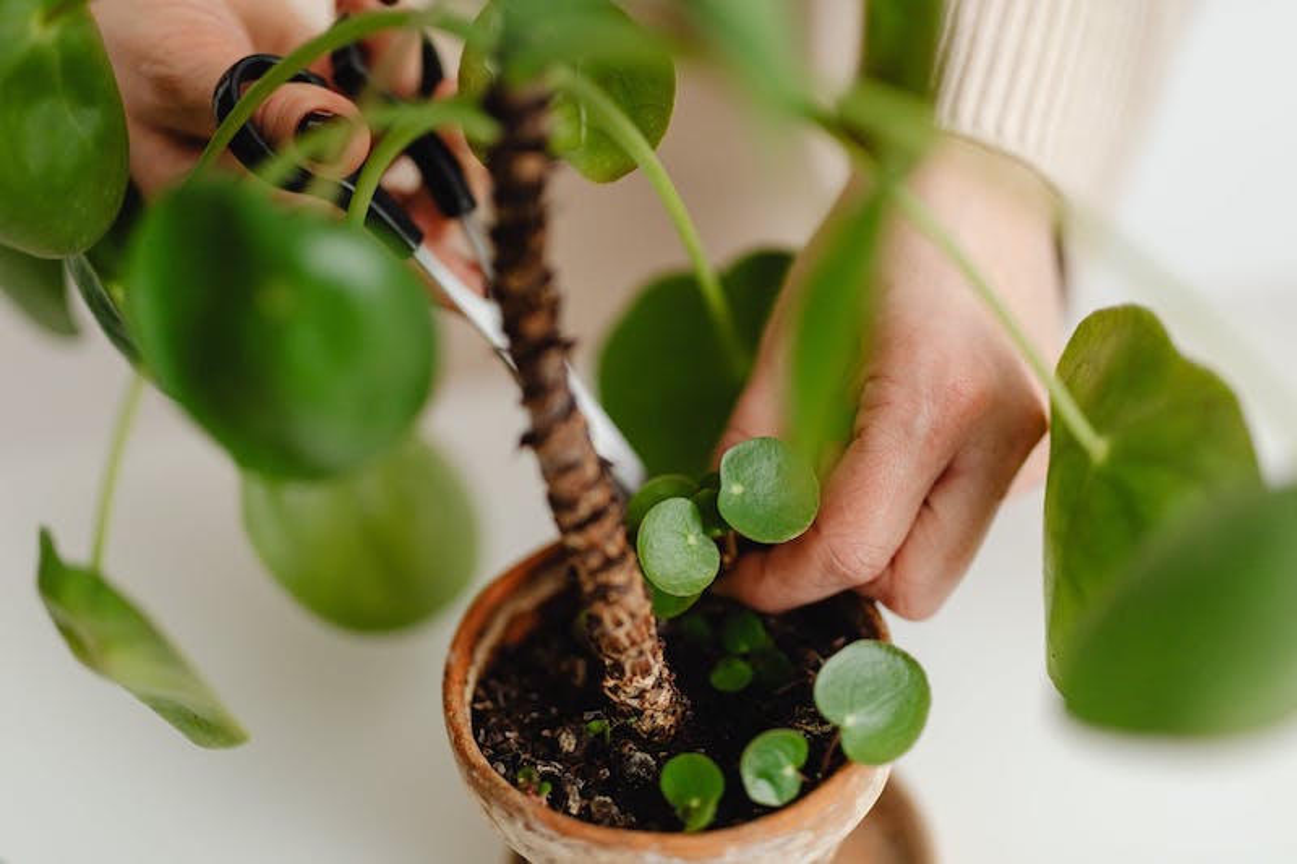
Question: depth of the clay pot rim
Give it in cm.
Answer: 44.6

Question: What depth does the camera see the thick brown stem at [565, 423] at in cm?
Answer: 41.7

Question: Which is further off, the pot at [602, 843] or the spot at [980, 216]?
Answer: spot at [980, 216]

Question: From the camera, how far is the spot at [255, 453] in cm?
Answer: 37.5

Question: Could you tell me how far apart the thick brown stem at [565, 423] and the pot at [602, 843] really are in cm?
Answer: 9.5

Question: Which of the spot at [736, 684] or the spot at [376, 680] is the shorter distance from the camera?
Answer: spot at [736, 684]

Question: What's the as-the-crow-flies distance from the spot at [376, 680] to the clay pot rim at [569, 822] in cm?
Answer: 22.2

